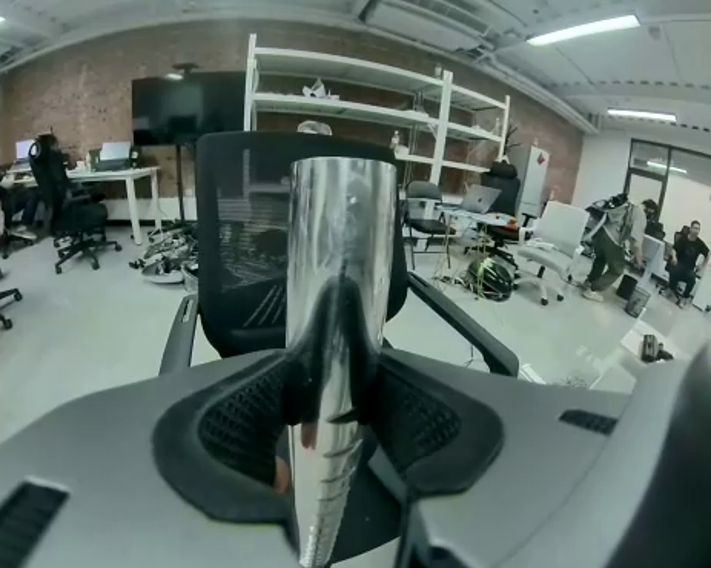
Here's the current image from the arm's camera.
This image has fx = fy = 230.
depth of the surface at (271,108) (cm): 201
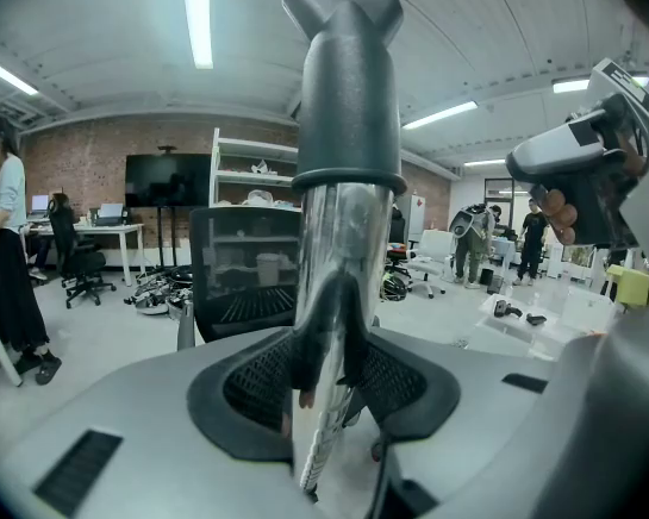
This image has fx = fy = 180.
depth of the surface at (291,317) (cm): 79
